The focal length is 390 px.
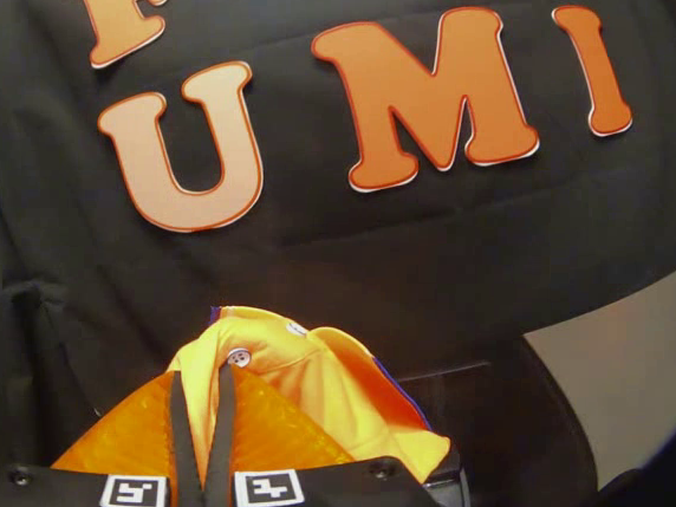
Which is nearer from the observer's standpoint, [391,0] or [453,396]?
[391,0]

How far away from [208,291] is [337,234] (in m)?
0.28

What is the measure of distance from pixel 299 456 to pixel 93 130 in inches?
31.09

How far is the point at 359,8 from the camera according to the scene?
55.9cm

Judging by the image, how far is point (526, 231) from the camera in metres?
0.66

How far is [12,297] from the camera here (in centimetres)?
56.6

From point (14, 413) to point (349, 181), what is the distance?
83.3 centimetres

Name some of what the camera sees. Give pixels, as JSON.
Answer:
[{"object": "yellow-orange garment", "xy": [304, 382]}, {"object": "small pale button", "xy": [239, 357]}]

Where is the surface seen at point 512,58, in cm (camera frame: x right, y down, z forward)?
(35.9, -37.3, 57.6)

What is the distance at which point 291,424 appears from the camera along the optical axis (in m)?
0.11

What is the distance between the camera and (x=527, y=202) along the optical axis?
646 millimetres

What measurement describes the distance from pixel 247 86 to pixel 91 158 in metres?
0.37

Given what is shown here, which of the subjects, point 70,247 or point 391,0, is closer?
point 391,0

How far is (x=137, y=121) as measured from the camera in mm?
613

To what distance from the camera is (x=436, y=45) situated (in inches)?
22.47

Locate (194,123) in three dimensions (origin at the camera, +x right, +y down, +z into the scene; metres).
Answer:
(-0.245, -0.266, 0.616)

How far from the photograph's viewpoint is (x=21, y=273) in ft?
2.01
